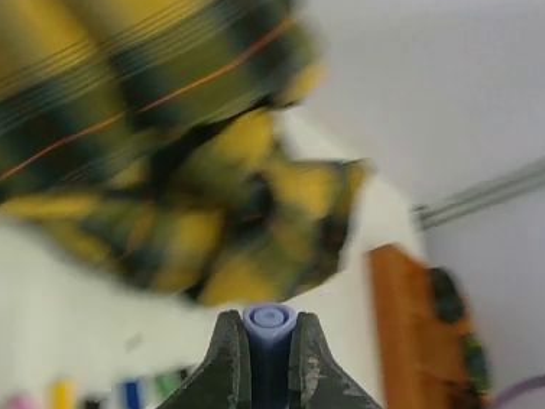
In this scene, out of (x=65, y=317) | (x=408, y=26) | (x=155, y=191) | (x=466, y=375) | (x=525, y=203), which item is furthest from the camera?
(x=525, y=203)

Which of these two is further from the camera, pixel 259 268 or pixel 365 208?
pixel 365 208

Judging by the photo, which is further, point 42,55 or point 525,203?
point 525,203

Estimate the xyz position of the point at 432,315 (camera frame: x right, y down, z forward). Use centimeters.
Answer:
(22.9, 15.9, 78.9)

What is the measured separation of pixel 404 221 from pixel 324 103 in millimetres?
288

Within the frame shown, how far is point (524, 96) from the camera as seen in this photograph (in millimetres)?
805

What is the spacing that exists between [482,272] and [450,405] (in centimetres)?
31.9

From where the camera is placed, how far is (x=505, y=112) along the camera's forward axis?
83.7 cm

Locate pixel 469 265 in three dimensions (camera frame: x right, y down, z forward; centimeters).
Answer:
(34.9, 10.8, 98.8)

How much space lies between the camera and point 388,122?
33.13 inches

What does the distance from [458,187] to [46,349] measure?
82.2 centimetres

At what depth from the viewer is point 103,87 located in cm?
34.6

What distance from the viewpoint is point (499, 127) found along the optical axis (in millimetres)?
869

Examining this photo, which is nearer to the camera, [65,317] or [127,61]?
[127,61]

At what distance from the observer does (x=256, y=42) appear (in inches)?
14.99

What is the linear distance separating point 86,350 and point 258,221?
15.3 cm

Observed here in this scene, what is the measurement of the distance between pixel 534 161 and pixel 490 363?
1.147 ft

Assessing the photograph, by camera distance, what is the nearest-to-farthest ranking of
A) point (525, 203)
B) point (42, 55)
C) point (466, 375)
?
1. point (42, 55)
2. point (466, 375)
3. point (525, 203)

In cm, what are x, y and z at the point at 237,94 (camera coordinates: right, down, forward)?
(-2.3, -7.1, 37.8)

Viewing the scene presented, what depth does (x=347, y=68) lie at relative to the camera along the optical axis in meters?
0.74

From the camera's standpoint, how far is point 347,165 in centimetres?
59.0

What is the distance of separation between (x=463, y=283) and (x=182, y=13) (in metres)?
0.79

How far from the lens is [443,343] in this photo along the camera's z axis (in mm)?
805
